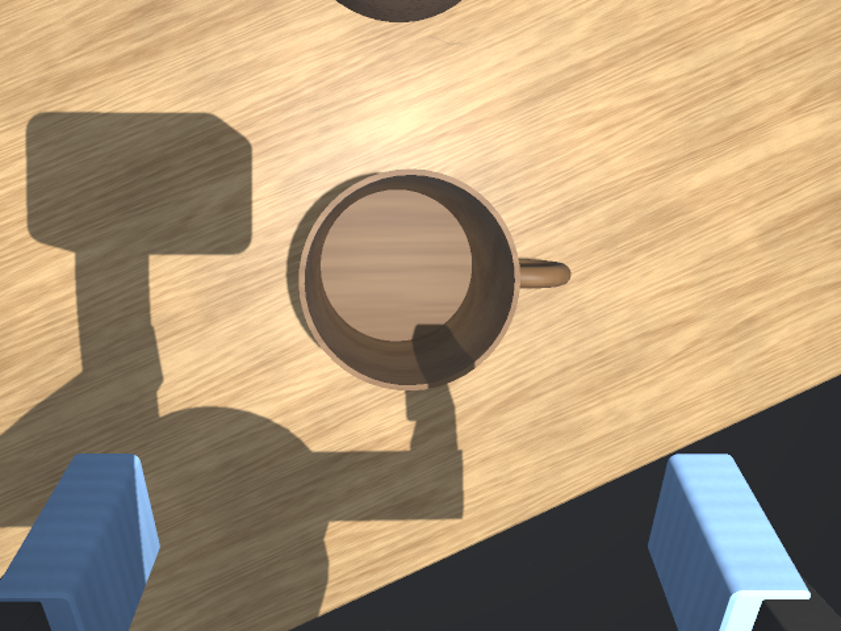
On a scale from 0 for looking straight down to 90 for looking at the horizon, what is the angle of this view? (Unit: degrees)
11°

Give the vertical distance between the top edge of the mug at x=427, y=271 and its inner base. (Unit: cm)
7.7cm

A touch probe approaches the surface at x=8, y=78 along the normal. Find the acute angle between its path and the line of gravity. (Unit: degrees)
0°

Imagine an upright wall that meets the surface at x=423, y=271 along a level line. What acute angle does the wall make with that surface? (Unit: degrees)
90°

